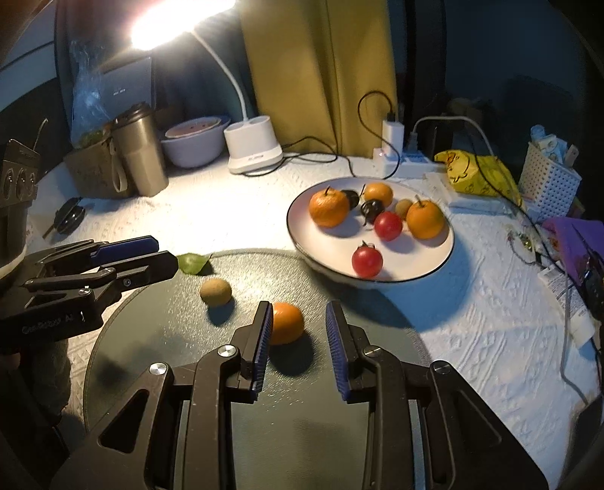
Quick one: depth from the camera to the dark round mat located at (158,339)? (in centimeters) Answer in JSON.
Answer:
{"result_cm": 17.0}
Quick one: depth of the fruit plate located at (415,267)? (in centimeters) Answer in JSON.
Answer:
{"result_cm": 20.0}
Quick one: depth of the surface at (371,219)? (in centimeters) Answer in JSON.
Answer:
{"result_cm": 24.6}
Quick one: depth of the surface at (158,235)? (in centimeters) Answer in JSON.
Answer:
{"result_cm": 27.8}
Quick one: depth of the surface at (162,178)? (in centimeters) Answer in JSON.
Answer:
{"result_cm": 36.0}
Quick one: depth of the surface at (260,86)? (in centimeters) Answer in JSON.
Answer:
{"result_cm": 35.3}
